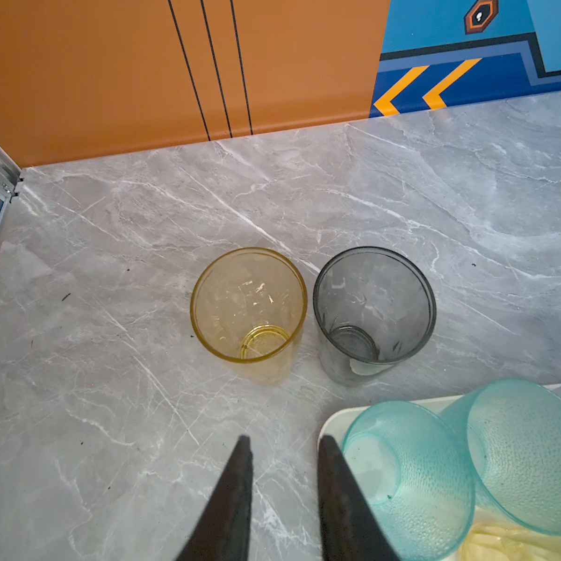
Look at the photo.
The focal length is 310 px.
To grasp the tall translucent yellow tumbler at x=229, y=285, the jaws have to slide left.
The frosted teal tumbler at x=528, y=441 is positioned to the gripper's right.
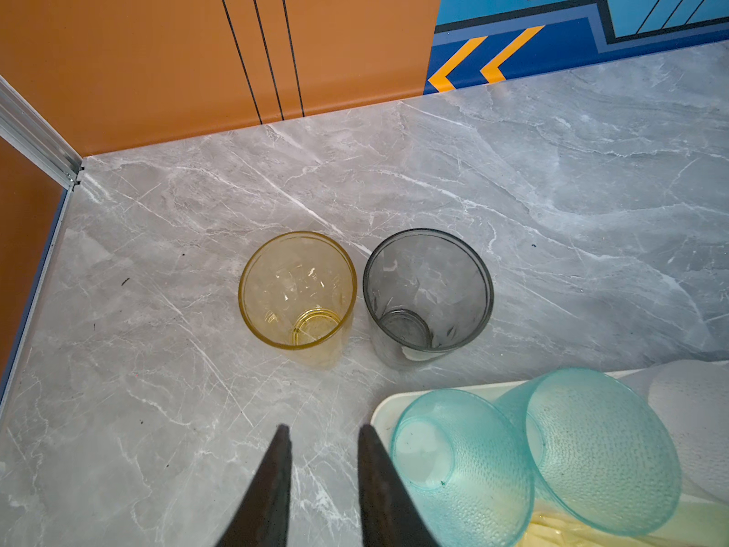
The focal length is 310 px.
To grasp the frosted teal tumbler at x=598, y=441, the jaws have to slide right.
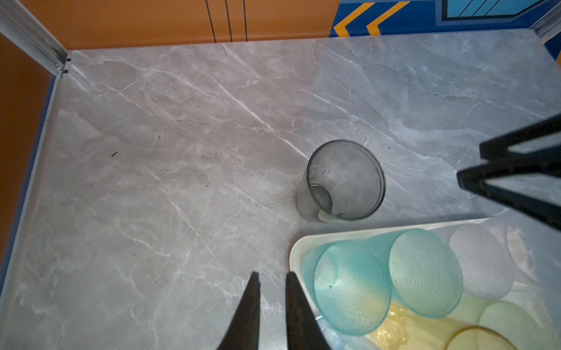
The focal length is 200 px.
To grasp the frosted teal tumbler at x=345, y=276, the jaws have to slide right.
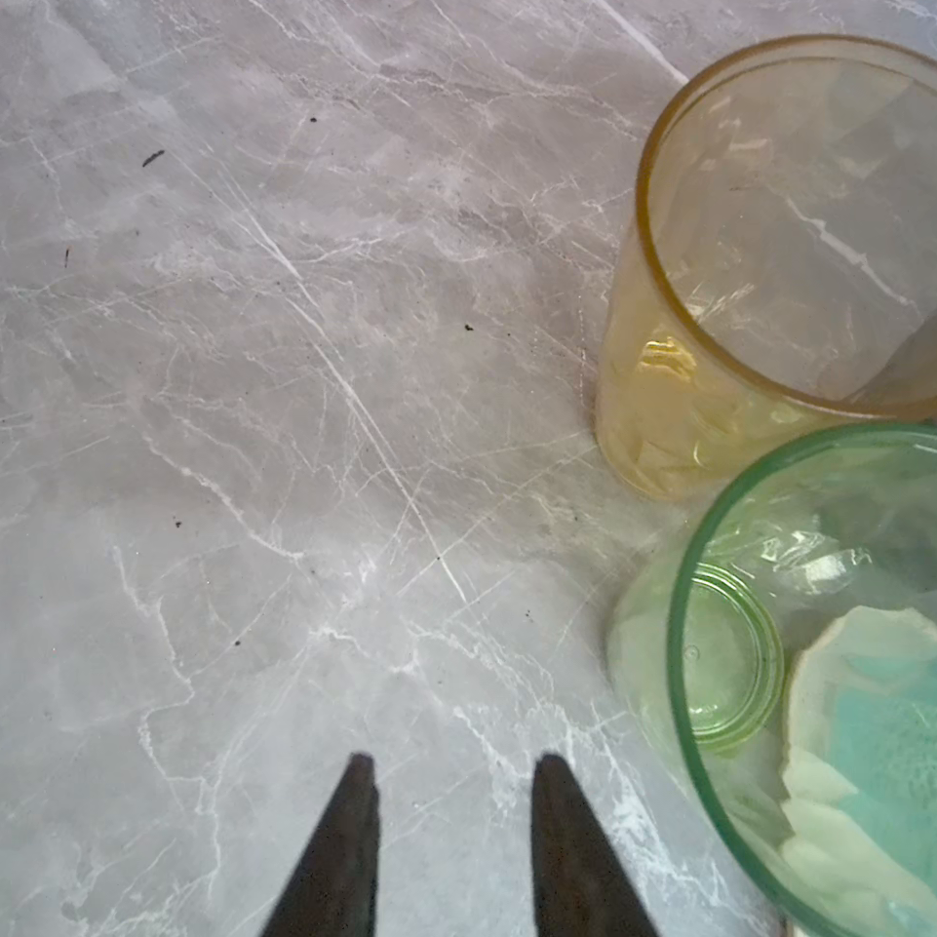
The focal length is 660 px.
To grasp the tall translucent yellow tumbler, the jaws have to slide right.
